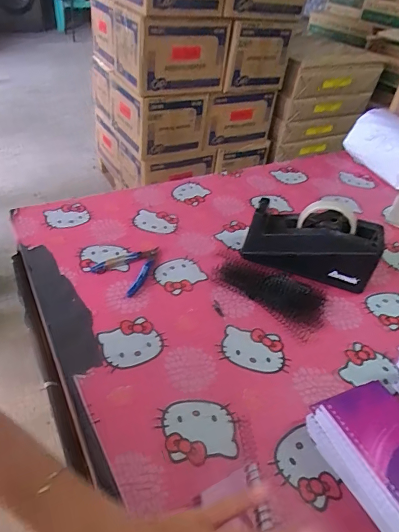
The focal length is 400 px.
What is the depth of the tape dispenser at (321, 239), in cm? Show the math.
Edges: (251, 219), (380, 259)
Actual span: about 21.4 cm
Span in pixels = sqrt((380 - 251)^2 + (259 - 219)^2) = 135 px
Depth = focal length * actual span / span in pixels = 400 * 21.4 / 135 = 63.4 cm
